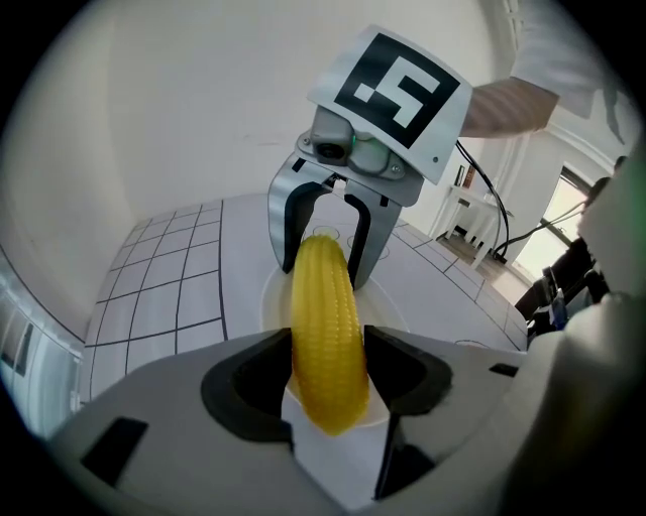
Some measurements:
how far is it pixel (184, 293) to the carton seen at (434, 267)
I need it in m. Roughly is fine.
Carton not found
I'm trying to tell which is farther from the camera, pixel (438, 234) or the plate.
pixel (438, 234)
